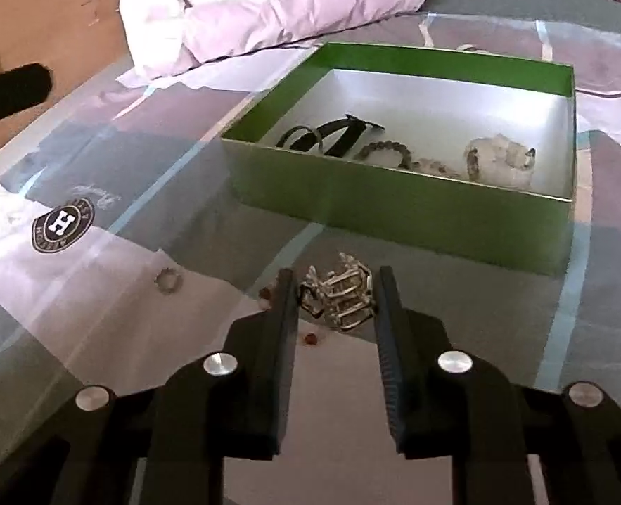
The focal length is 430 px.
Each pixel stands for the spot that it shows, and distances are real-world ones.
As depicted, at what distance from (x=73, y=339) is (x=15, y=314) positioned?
0.290ft

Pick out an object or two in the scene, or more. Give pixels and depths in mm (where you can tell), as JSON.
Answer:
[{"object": "silver bracelet", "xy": [339, 288]}, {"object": "green box", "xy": [401, 200], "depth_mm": 291}, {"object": "small ring", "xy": [167, 280]}]

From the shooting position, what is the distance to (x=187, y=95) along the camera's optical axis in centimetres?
58.0

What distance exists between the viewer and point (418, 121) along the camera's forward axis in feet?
1.405

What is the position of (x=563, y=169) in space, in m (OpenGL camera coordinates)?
(0.198, 0.059, -0.294)

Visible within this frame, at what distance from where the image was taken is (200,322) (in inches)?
12.23

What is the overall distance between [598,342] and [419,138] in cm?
26.2

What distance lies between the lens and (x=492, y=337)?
0.258m

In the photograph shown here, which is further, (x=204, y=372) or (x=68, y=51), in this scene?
(x=68, y=51)

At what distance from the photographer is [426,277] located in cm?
30.2

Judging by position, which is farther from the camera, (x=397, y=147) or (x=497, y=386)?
(x=397, y=147)

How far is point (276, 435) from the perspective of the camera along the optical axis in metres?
0.070

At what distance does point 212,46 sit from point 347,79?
0.272 meters

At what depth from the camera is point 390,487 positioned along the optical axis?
21.0 centimetres

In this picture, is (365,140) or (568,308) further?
(365,140)

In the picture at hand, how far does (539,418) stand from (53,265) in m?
0.426

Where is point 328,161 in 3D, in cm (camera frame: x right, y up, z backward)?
(1.2, 6.3, -29.7)

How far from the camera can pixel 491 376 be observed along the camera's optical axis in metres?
0.072
